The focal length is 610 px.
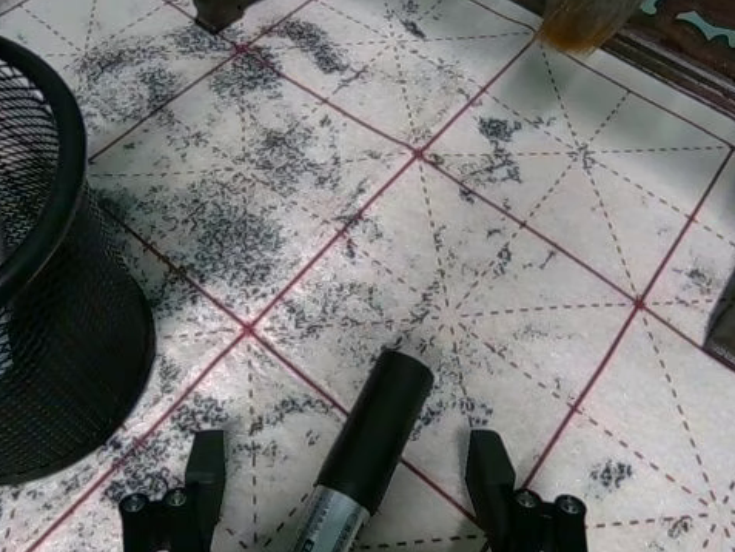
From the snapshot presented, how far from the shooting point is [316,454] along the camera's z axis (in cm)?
18.8

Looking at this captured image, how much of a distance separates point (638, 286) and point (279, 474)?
144mm

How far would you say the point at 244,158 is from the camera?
0.782 feet

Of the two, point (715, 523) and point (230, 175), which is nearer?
point (715, 523)

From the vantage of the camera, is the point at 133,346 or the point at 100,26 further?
the point at 100,26

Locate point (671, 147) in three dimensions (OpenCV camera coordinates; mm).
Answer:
(128, -55, 265)

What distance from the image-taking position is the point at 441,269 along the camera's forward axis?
222 mm

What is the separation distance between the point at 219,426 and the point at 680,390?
0.152 metres

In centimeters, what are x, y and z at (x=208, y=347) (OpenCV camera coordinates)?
(-5.3, 2.4, 19.9)

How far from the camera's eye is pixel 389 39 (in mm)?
279

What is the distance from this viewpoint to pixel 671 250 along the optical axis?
0.783 ft

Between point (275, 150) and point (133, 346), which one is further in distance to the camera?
point (275, 150)

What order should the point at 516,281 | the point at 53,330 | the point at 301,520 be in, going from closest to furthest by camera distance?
the point at 53,330 → the point at 301,520 → the point at 516,281

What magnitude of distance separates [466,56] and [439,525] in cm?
20.0

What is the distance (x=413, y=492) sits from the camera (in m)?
0.185

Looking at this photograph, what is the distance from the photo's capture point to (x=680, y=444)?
7.93 inches

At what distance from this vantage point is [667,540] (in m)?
0.187

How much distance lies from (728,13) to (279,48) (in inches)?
6.77

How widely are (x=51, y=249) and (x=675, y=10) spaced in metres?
0.196

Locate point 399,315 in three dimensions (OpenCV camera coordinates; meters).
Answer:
(0.011, 0.013, 0.212)

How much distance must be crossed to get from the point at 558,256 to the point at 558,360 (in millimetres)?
41

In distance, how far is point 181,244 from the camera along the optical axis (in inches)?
8.53

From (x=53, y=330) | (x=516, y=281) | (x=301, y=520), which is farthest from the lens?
(x=516, y=281)
